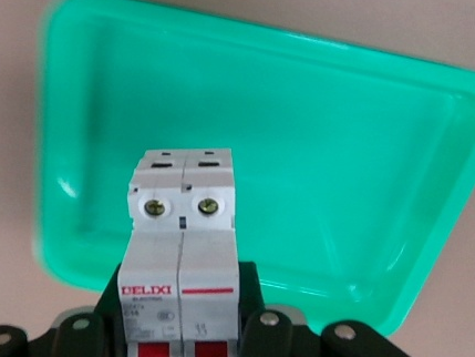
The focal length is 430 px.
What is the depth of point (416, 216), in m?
0.369
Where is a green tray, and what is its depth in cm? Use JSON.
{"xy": [362, 145], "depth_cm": 35.5}
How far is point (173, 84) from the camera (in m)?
0.344
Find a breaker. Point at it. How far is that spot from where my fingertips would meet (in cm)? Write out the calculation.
Where the fingertips would meet: at (185, 284), depth ≈ 16.4 cm
Breaker: at (178, 276), depth ≈ 12.8 cm
Ahead = object depth - fingertip depth = 12.8 - 16.4 = -3.6 cm
Right of the fingertips ≈ 0.0 cm
Down from the fingertips ≈ -1.5 cm
Distance = √(ahead² + right² + down²) = √((-3.6)² + 0.0² + (-1.5)²) = 3.9 cm
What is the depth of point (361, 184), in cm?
36.9
